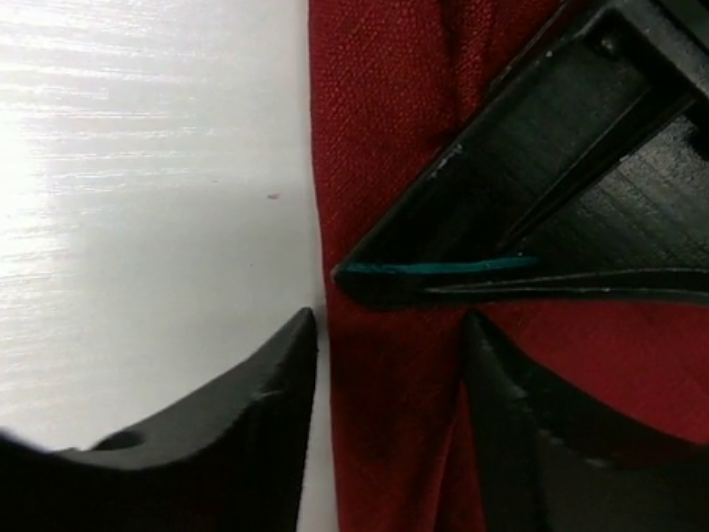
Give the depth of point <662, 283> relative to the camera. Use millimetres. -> around 121 millimetres
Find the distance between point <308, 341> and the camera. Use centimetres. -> around 12.8 centimetres
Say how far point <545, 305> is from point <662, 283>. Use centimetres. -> around 5.0 centimetres
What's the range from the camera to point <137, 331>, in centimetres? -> around 14.1 centimetres
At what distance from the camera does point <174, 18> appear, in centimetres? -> around 12.4 centimetres
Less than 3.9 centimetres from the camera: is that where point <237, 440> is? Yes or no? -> no
